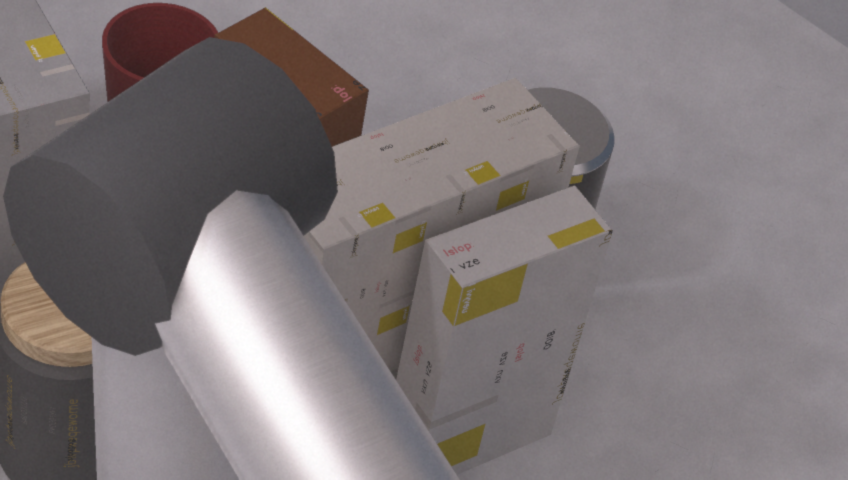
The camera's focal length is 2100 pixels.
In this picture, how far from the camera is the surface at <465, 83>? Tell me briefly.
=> 142.6 centimetres from the camera.
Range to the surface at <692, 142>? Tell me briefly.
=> Depth: 141.8 centimetres.
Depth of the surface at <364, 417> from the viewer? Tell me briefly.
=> Somewhere near 75.2 centimetres.
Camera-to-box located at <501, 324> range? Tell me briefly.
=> Depth: 110.8 centimetres.
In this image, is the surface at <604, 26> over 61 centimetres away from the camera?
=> yep
